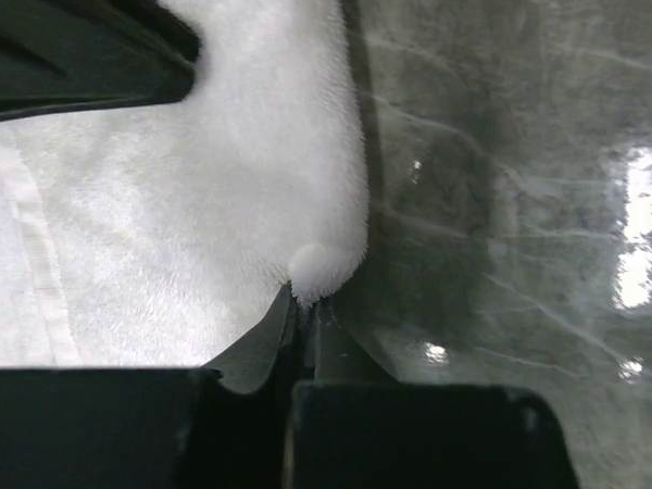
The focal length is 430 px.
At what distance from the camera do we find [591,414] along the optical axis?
0.127m

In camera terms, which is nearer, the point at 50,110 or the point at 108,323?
the point at 50,110

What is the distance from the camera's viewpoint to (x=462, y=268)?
0.130 meters

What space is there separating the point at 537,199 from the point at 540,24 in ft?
0.144

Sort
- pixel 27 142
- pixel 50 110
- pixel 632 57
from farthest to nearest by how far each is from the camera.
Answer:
pixel 27 142 → pixel 50 110 → pixel 632 57

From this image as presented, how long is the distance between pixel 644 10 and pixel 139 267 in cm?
17.4

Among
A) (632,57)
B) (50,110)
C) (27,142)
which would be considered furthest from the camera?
(27,142)

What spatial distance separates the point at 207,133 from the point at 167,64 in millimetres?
27

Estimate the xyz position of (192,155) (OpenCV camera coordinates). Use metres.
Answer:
(-0.046, -0.030, 0.146)

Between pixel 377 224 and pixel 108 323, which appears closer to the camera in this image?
pixel 377 224

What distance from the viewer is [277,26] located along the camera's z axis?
123 millimetres

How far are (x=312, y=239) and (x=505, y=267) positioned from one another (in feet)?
0.195

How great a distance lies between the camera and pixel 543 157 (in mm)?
112

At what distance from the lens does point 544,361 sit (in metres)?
0.128

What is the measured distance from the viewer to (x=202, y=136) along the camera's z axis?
0.143 meters

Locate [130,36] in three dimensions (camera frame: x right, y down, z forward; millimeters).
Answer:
(-51, -55, 111)

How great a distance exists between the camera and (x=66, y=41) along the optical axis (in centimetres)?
10.9

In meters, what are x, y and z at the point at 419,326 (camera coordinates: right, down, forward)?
(0.031, 0.027, 0.141)

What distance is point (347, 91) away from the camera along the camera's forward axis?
0.124 metres

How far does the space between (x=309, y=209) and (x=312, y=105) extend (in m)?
0.031

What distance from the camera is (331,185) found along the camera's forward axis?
13.1 cm

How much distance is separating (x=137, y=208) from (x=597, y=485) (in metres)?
0.183

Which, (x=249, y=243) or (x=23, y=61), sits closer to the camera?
(x=23, y=61)
